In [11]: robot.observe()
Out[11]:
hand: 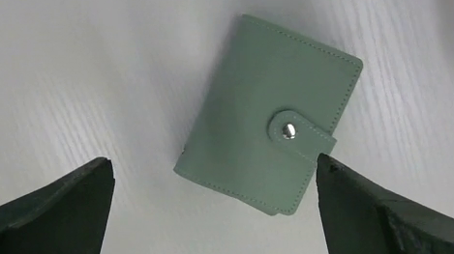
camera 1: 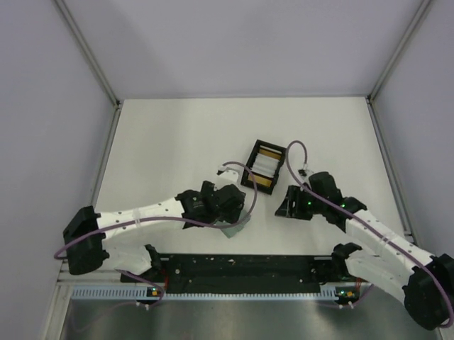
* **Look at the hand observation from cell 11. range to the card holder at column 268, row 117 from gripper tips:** 8.2 centimetres
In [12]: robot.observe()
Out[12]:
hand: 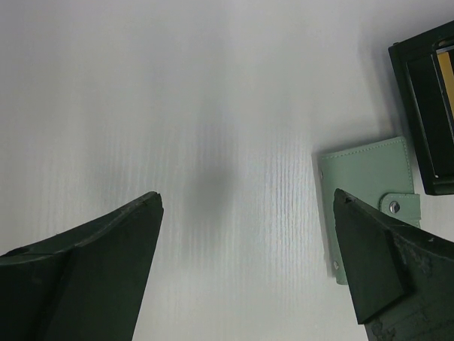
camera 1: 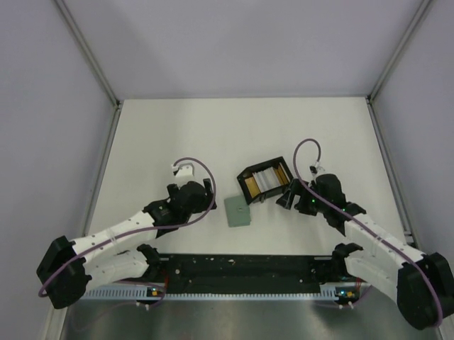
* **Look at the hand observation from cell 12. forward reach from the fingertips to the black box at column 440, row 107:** 8.5 centimetres
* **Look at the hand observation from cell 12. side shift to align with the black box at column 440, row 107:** 14.0 centimetres to the right
